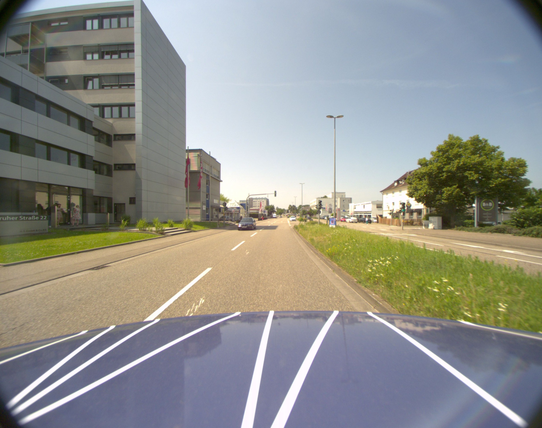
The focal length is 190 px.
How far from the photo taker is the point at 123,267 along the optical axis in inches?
253

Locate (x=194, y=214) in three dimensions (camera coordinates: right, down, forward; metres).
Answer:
(-14.50, -0.36, 35.56)

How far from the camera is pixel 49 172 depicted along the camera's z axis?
14533 millimetres

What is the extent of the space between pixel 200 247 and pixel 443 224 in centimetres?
2867

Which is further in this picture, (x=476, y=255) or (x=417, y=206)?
(x=417, y=206)

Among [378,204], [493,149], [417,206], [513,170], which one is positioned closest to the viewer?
[513,170]

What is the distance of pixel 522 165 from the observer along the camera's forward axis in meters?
16.3

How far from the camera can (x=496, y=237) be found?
14403mm

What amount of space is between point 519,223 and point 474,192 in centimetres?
444

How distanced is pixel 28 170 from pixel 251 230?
56.6 ft

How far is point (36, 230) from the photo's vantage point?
10307 mm

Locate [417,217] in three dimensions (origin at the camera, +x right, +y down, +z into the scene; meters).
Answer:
(32.46, 0.26, 42.52)

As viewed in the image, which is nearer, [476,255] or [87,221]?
[476,255]

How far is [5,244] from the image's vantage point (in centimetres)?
827

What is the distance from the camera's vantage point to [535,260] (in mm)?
7624

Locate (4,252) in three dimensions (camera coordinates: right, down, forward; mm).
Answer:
(-10324, 1388, 7348)

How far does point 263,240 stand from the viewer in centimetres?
1302

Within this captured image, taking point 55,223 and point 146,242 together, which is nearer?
point 146,242

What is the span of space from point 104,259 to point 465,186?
3003 centimetres

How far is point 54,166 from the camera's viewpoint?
48.8 feet

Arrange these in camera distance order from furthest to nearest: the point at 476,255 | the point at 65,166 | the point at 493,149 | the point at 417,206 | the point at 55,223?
1. the point at 417,206
2. the point at 493,149
3. the point at 65,166
4. the point at 55,223
5. the point at 476,255

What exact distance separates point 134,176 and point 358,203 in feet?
253

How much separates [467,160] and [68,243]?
3114 centimetres
